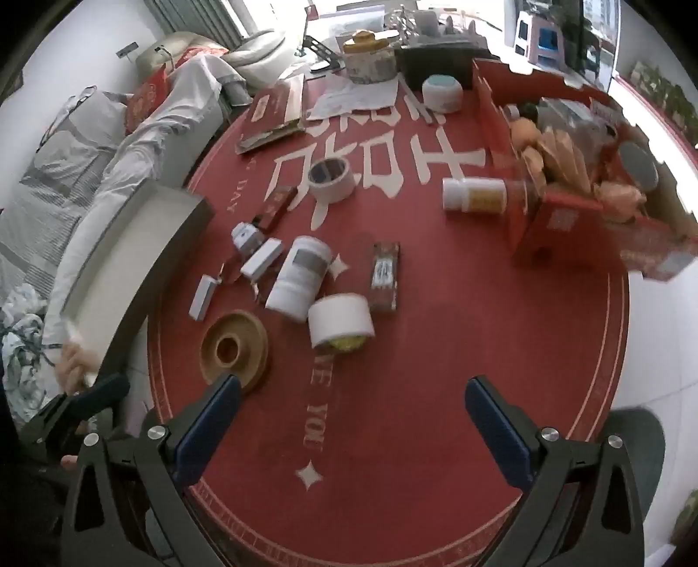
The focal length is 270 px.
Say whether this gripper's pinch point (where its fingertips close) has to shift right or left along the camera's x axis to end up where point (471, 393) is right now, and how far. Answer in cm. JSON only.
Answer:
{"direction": "right", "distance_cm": 5.1}

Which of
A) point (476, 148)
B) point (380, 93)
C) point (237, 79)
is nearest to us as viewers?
point (476, 148)

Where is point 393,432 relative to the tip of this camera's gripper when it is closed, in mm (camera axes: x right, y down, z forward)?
(32, 69, 62)

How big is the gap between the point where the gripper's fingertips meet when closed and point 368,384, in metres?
0.09

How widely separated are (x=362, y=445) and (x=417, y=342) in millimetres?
96

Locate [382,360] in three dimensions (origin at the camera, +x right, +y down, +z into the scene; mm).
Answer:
(25, 51, 215)

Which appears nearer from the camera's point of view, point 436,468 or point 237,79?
point 436,468

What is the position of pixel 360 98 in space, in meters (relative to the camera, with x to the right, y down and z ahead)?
(0.016, -0.349, 0.375)

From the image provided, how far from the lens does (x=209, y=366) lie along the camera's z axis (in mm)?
246

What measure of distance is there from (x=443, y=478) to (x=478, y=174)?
1.004 feet

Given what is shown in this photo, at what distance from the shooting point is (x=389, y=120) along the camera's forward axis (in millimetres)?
335

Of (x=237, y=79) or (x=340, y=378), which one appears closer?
(x=340, y=378)

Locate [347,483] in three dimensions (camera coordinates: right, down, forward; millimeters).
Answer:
(-4, 152, 183)

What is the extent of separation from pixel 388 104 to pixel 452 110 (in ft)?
0.35

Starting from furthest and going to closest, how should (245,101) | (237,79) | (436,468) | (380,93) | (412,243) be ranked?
(245,101)
(237,79)
(380,93)
(412,243)
(436,468)

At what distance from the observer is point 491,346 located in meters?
0.20

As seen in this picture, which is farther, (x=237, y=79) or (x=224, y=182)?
(x=237, y=79)

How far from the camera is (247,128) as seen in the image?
403 mm

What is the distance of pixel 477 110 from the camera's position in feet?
1.00

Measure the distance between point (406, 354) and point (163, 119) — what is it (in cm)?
139.2

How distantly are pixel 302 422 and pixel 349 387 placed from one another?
0.173 ft

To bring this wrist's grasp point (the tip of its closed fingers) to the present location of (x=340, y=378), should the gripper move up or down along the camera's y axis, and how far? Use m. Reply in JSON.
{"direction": "down", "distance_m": 0.031}

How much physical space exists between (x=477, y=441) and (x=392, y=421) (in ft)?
0.23

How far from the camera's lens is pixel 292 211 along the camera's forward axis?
0.30 metres

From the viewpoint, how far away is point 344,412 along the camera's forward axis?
0.678ft

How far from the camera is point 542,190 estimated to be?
135 mm

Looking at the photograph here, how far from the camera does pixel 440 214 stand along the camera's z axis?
0.25 meters
